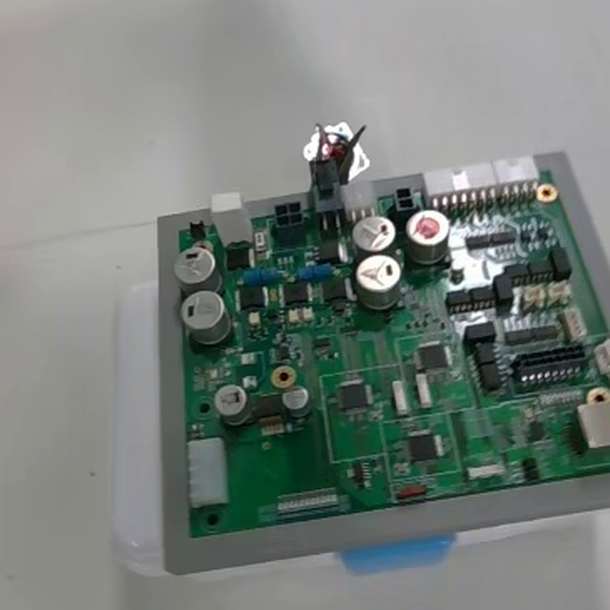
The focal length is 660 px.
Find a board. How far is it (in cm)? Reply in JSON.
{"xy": [455, 433], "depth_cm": 25.1}
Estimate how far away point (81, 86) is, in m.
0.570
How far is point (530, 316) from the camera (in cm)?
26.8
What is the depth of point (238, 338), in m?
0.276
